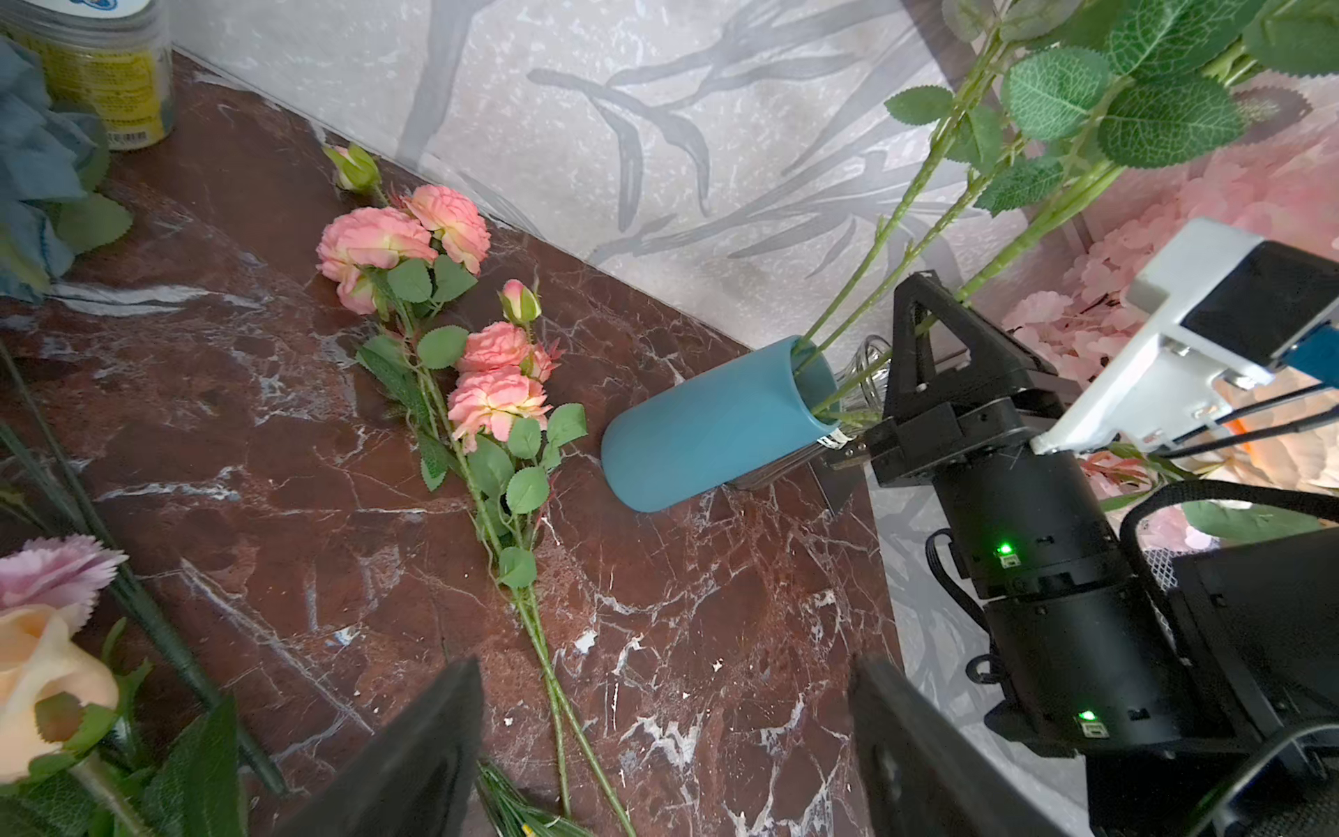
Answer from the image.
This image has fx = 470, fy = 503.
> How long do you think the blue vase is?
218 millimetres
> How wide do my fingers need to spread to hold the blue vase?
83 millimetres
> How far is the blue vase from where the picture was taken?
350 millimetres
